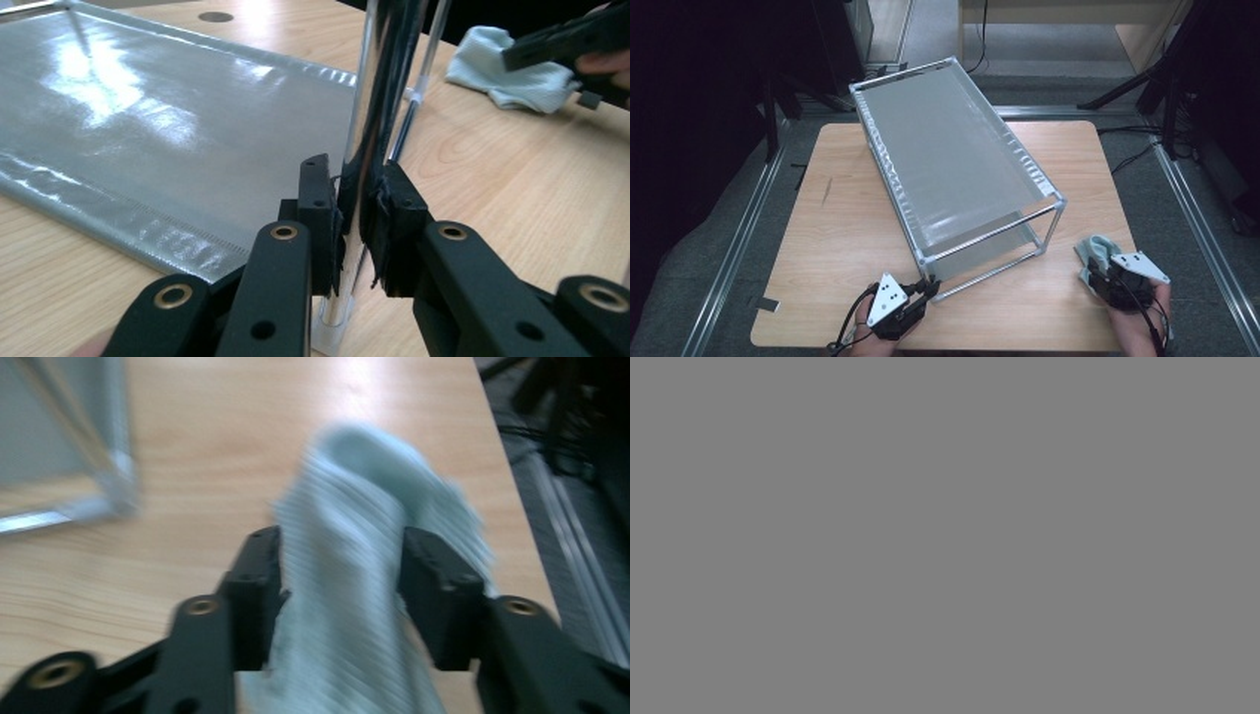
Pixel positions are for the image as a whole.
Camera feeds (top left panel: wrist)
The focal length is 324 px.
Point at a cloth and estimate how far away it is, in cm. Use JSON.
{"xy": [504, 70], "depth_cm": 34.2}
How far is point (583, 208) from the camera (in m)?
0.230
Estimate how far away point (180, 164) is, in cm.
22.2
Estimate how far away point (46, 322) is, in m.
0.139
